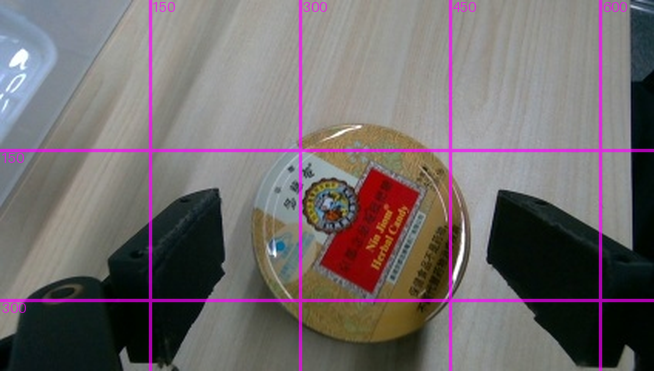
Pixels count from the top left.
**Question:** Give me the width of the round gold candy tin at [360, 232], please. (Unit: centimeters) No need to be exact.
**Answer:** 7 cm

